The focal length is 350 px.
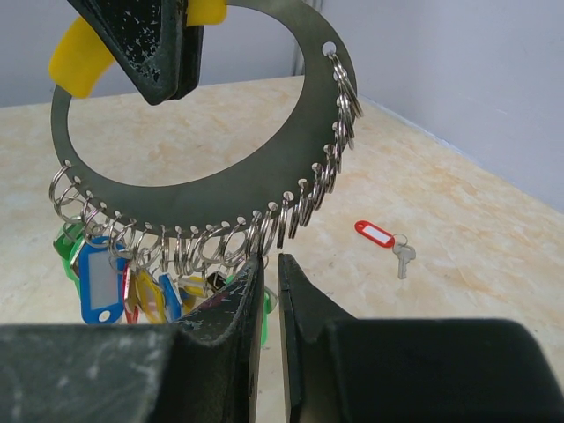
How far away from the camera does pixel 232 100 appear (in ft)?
2.060

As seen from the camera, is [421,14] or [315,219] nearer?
[315,219]

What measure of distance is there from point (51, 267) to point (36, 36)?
428 mm

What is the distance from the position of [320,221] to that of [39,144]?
1.229 ft

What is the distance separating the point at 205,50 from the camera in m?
0.688

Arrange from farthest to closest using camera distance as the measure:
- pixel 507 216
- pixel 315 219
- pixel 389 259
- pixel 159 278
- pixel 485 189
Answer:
pixel 485 189 > pixel 507 216 > pixel 315 219 > pixel 389 259 > pixel 159 278

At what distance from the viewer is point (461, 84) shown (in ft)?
1.827

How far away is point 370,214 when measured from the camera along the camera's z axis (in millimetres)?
420

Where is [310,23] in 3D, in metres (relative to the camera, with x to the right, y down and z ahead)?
(0.008, -0.056, 0.101)

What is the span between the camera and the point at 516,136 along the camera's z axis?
51.0 centimetres

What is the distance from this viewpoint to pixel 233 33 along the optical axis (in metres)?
0.699

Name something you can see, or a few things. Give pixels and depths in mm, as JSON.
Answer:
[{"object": "table", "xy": [441, 203], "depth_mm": 460}]

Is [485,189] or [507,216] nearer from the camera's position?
[507,216]

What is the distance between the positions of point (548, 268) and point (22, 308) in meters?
0.521

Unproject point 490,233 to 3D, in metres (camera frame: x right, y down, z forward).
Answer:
(0.257, 0.024, 0.422)

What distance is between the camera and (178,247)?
0.155 m

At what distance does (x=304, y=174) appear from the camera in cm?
12.2

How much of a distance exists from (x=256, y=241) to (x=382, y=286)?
229 mm
